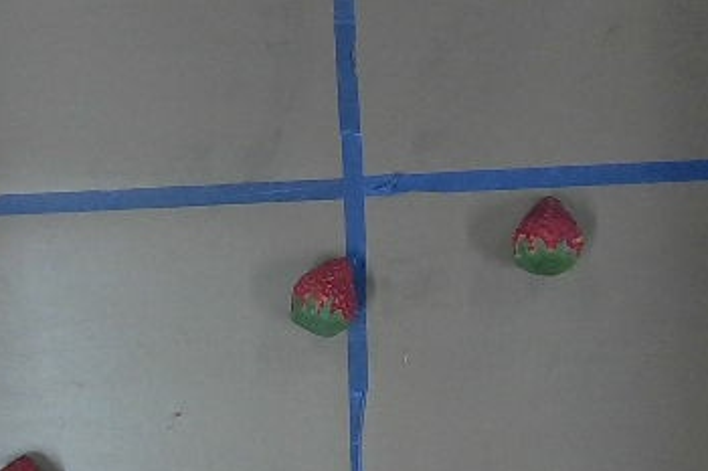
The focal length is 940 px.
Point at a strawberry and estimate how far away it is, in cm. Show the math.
Pixel: (547, 237)
Edge pixels: (522, 266), (571, 218)
Size in the image = √((571 - 522)² + (266 - 218)²) = 69 px
Actual size ≈ 3.1 cm
Distance from the camera = focal length · actual size / size in the image = 940 · 3.1 / 69 = 42.2 cm
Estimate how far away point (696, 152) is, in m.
0.45
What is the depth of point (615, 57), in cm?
44.2
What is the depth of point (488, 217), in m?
0.46
